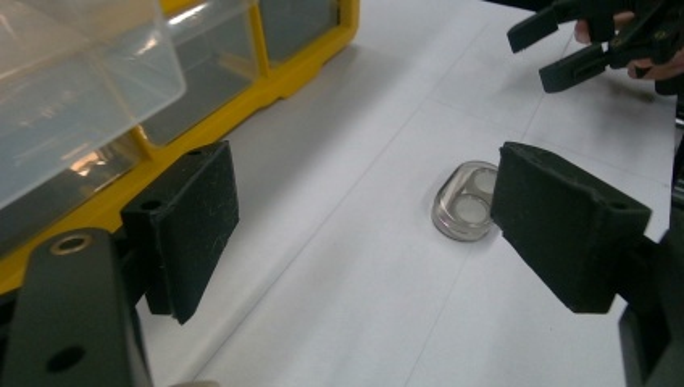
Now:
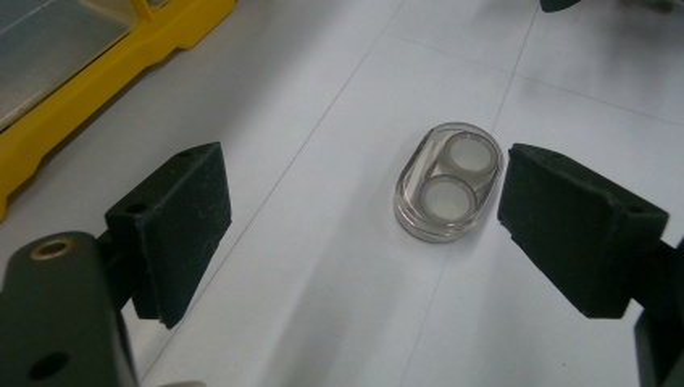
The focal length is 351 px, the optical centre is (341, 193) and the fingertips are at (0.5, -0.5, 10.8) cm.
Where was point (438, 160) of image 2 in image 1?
[466, 185]
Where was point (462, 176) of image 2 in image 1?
[481, 195]
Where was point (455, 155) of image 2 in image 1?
[477, 182]
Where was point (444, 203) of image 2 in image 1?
[469, 212]
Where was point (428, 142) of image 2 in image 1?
[458, 172]
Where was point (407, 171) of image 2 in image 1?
[442, 190]
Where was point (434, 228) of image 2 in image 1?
[461, 227]
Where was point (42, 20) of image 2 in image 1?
[197, 73]
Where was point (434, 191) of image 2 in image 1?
[462, 203]
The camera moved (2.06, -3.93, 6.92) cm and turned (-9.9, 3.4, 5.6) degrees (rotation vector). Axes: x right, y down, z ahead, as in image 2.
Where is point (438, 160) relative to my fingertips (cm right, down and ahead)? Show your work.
In image 1: (466, 185)
Lens distortion: small
With the camera's turn undone = (466, 185) rotated by (9.9, -3.4, -5.6) degrees = (441, 113)
Parallax in y = 113 - 160 = -47 px
Pixels from centre = 113 - 193 = -80 px
Depth = (focal length * move down - pixels from centre * move ahead) / parallax = (351 * (-3.93) - (-80) * 6.92) / (-47) = (-1379.43 - (-553.6)) / (-47) = -825.83 / (-47) = 17.6 cm
Right of the camera = (x - centre x) * depth / focal length = (438 - 341) * 17.6 / 351 = 4.9 cm
Down from the camera = (y - centre y) * depth / focal length = (160 - 193) * 17.6 / 351 = -1.7 cm
From the fingertips = (right, down, depth) - fingertips = (4.9, -1.7, 17.6) - (0.5, -0.5, 10.8) = (4.4, -1.2, 6.8) cm
Between the fingers? no
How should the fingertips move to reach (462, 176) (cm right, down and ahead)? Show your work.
In image 1: (481, 195)
Lens distortion: small
With the camera's turn undone = (481, 195) rotated by (9.9, -3.4, -5.6) degrees = (456, 122)
Parallax in y = 122 - 176 = -54 px
Pixels from centre = 122 - 193 = -71 px
Depth = (focal length * move down - pixels from centre * move ahead) / parallax = (351 * (-3.93) - (-71) * 6.92) / (-54) = (-1379.43 - (-491.32)) / (-54) = -888.11 / (-54) = 16.4 cm
Right of the camera = (x - centre x) * depth / focal length = (462 - 341) * 16.4 / 351 = 5.7 cm
Down from the camera = (y - centre y) * depth / focal length = (176 - 193) * 16.4 / 351 = -0.8 cm
From the fingertips = (right, down, depth) - fingertips = (5.7, -0.8, 16.4) - (0.5, -0.5, 10.8) = (5.2, -0.3, 5.6) cm
Between the fingers? no
